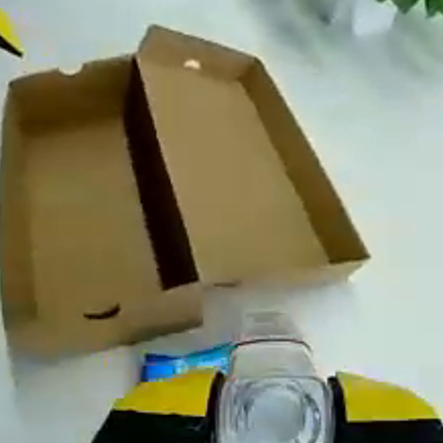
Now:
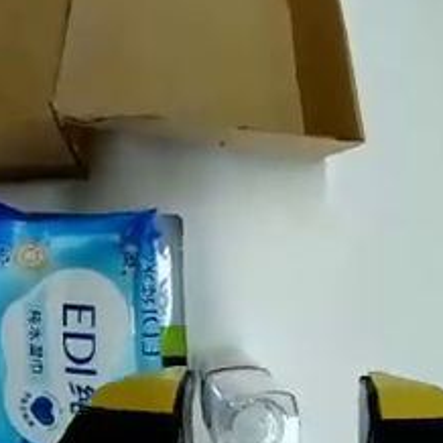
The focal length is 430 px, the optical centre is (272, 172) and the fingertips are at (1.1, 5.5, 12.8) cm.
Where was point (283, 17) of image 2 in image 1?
[290, 188]
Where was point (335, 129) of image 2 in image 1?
[350, 254]
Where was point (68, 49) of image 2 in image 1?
[196, 244]
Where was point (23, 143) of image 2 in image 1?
[164, 309]
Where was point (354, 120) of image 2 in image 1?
[360, 246]
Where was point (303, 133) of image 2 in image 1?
[330, 262]
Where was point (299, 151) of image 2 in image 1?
[332, 275]
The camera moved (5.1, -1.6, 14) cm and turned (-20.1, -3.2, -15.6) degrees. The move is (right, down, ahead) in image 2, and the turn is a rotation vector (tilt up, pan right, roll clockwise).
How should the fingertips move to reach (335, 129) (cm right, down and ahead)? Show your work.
In image 1: (350, 254)
Lens distortion: small
Corrected for the turn = (350, 254) rotated by (20.1, 3.2, 15.6) degrees = (369, 125)
Shift in x = 369 - 335 = 34 px
Pixels from centre = 369 - 272 = 97 px
Depth = (focal length * move right - pixels from centre * move ahead) / shift = (430 * 5.1 - 97 * 14) / 34 = (2193 - 1358) / 34 = 835 / 34 = 24.6 cm
Right of the camera = (x - centre x) * depth / focal length = (335 - 272) * 24.6 / 430 = 3.6 cm
Down from the camera = (y - centre y) * depth / focal length = (129 - 172) * 24.6 / 430 = -2.5 cm
Offset = (right, down, depth) - fingertips = (3.6, -2.5, 24.6) - (1.1, 5.5, 12.8) = (2.5, -8.0, 11.8) cm
Between the fingers? no
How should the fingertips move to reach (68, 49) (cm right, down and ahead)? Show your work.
In image 1: (196, 244)
Lens distortion: too large to triangulate
Estimated depth: about 16.7 cm
Right of the camera: about -8.9 cm
Down from the camera: about -5.4 cm
Offset = (right, down, depth) - fingertips = (-8.9, -5.4, 16.7) - (1.1, 5.5, 12.8) = (-10.0, -10.9, 3.9) cm
Between the fingers? no
